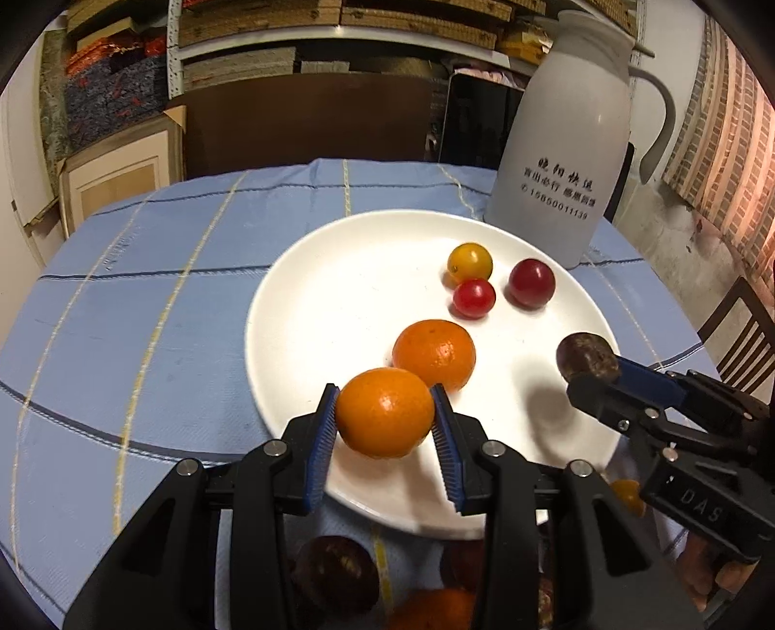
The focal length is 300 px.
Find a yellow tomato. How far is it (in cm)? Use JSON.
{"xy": [469, 261], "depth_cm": 21.7}
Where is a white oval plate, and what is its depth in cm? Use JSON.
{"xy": [329, 309], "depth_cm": 20.6}
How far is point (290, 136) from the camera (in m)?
0.80
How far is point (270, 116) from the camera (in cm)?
73.8
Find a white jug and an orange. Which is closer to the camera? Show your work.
White jug: at (566, 147), depth ≈ 20.7 cm
Orange: at (386, 412), depth ≈ 9.8 cm
Depths: 9.8 < 20.7
Closer: orange
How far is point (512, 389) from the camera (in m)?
0.18
